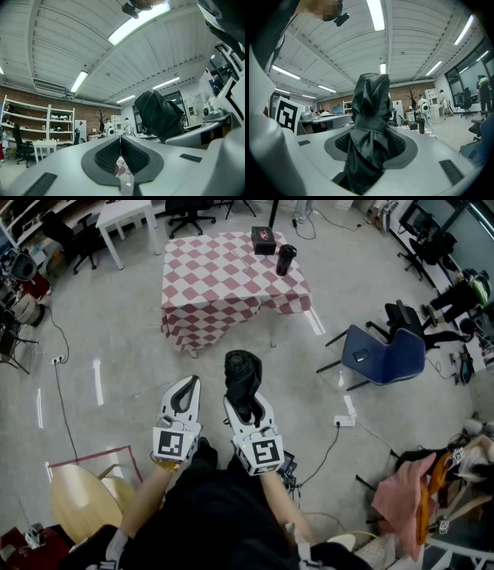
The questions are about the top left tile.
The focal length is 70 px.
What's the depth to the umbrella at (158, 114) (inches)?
4.9 in
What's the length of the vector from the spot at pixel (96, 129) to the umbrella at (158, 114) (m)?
4.173 m
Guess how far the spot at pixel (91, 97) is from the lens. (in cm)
383.6 cm
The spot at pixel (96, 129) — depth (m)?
3.514 m
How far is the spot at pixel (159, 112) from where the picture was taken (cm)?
12.6 cm
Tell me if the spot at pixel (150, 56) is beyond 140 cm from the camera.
yes
